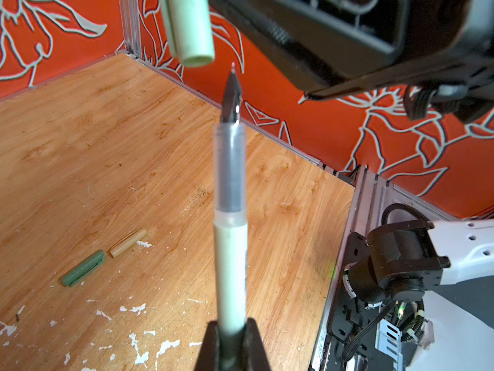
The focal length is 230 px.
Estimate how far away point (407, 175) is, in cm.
56.1
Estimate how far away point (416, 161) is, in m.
0.53
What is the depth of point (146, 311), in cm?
31.7
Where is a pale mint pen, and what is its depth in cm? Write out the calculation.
Location: (225, 283)
Edge pixels: (214, 239), (247, 239)
Size in the image = 247 - 214 = 33 px
Real size ≈ 1.1 cm
Depth = focal length * real size / size in the image = 230 * 1.1 / 33 = 7.7 cm
